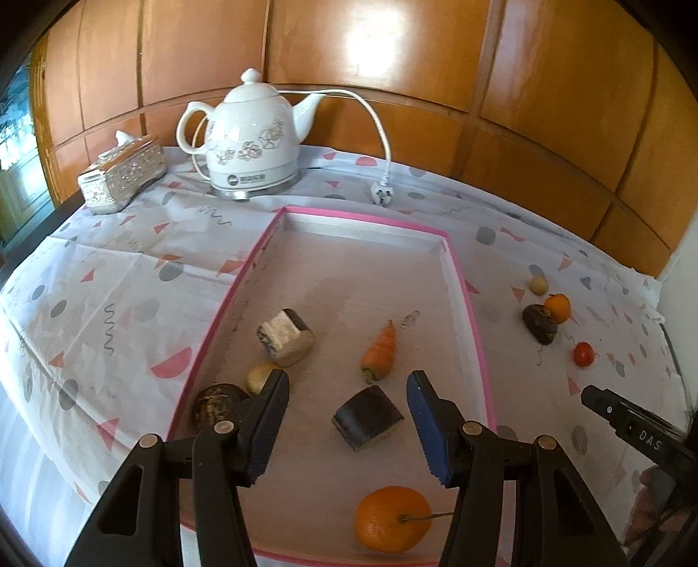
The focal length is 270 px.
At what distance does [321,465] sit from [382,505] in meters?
0.048

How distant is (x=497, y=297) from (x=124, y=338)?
0.379 meters

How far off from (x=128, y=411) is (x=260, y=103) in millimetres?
376

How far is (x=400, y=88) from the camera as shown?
13.24 inches

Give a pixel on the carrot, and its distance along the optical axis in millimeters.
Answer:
[380,351], 179 millimeters

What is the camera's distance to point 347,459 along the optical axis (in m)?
0.142

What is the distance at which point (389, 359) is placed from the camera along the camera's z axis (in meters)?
0.178

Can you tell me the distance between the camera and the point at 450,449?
0.068 metres

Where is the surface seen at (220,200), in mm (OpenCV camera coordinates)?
(-182, -149, 336)

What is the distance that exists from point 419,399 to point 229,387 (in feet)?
0.361

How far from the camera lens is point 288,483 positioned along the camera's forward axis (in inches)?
5.03

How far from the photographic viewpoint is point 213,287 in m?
0.227

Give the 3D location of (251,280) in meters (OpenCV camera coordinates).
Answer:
(-0.082, -0.020, 0.221)

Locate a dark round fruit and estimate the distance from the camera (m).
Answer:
(216, 406), 0.132 m

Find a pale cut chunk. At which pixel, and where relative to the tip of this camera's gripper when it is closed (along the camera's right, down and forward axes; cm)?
(286, 337), offset (-3.7, -1.4, 3.2)

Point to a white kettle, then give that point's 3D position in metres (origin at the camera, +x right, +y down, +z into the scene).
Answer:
(251, 140), at (-0.125, -0.214, 0.289)

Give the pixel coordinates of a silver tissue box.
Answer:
(124,175)

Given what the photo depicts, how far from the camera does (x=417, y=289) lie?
0.249 m

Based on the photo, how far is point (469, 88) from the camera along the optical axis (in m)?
0.305

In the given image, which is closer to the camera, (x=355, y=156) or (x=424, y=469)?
(x=424, y=469)

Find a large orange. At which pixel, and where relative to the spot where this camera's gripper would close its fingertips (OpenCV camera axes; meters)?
(393,519), offset (0.022, 0.066, -0.037)

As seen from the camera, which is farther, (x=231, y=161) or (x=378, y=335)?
(x=231, y=161)

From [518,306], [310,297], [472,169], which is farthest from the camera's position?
[472,169]
